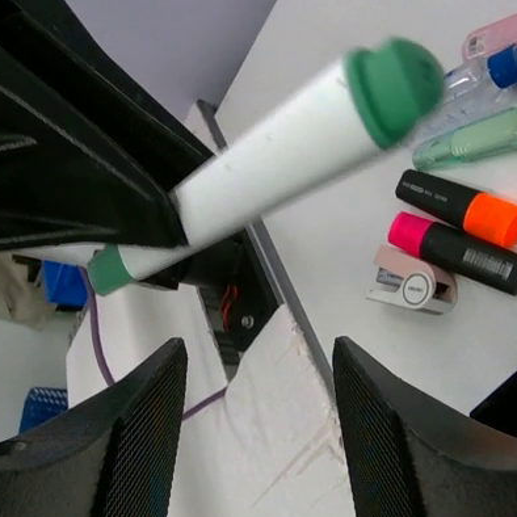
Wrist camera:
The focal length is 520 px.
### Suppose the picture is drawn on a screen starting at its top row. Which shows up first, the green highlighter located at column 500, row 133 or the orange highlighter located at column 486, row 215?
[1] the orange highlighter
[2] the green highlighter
2

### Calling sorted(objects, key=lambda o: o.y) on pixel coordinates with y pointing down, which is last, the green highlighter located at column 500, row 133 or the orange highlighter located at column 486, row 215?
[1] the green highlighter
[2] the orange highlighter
2

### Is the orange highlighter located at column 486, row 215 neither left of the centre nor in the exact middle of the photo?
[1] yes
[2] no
1

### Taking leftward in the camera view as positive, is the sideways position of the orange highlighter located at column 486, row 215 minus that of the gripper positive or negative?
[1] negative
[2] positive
1

